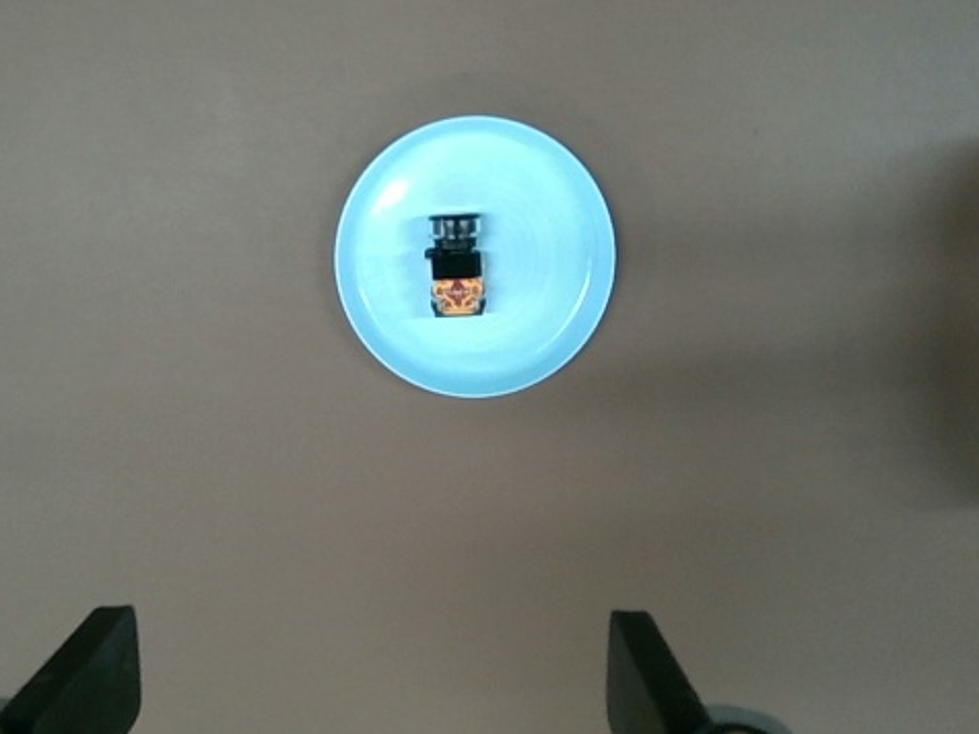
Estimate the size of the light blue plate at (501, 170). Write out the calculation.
True size ≈ 18.6 cm
Opposite edges: (336, 257), (615, 257)
Size in the image = 615 - 336 = 279 px
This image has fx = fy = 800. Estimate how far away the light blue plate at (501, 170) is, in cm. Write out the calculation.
Distance = focal length * true size / size in the image = 800 * 18.6 / 279 = 53.3 cm
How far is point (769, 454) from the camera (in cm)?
56.5
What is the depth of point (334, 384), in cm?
57.0
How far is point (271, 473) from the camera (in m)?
0.583
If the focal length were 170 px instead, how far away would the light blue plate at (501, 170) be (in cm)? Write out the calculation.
Distance = focal length * true size / size in the image = 170 * 18.6 / 279 = 11.3 cm
